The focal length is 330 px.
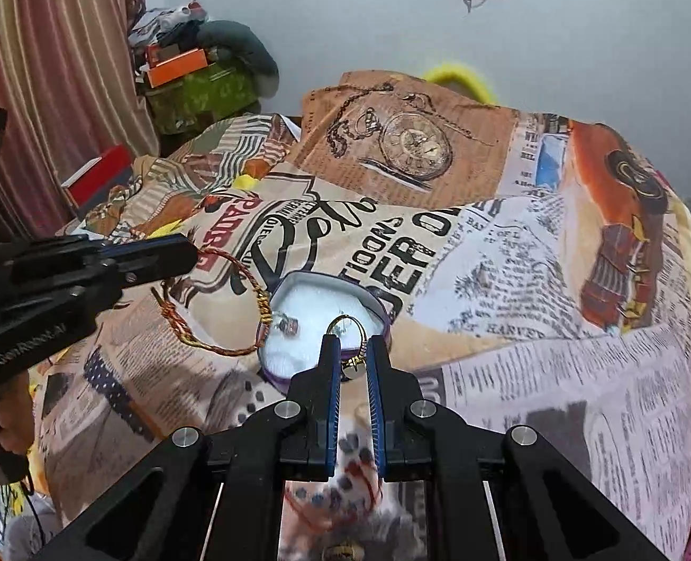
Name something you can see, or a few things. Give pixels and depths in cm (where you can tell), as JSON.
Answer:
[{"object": "newspaper-print spread", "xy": [542, 286], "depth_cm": 25.2}, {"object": "curtain", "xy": [41, 74]}, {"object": "small open jewelry box", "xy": [304, 294], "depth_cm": 27.5}, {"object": "gold ring", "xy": [346, 333]}, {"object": "small trinket", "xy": [287, 324], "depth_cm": 24.9}, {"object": "red-and-white box", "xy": [98, 175], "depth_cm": 87.9}]

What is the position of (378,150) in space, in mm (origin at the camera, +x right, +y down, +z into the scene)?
(54, -210, 499)

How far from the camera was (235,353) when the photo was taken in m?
0.268

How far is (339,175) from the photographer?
0.505 metres

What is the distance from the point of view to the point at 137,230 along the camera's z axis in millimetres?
674

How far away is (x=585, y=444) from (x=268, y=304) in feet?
0.888

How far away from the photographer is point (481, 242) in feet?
1.047

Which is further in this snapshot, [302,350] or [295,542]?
[302,350]

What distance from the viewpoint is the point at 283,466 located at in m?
0.067

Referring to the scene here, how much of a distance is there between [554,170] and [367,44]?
3.528 feet

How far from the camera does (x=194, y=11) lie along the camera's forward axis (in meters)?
1.071

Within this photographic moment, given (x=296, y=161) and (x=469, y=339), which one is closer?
(x=469, y=339)

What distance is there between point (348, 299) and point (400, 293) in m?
0.048

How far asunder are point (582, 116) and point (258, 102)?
5.394 ft

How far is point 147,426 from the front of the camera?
0.689 ft

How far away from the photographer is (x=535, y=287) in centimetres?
25.2

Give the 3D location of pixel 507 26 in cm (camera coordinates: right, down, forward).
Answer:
(60.4, -93.1, 82.2)

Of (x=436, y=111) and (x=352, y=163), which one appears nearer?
(x=352, y=163)
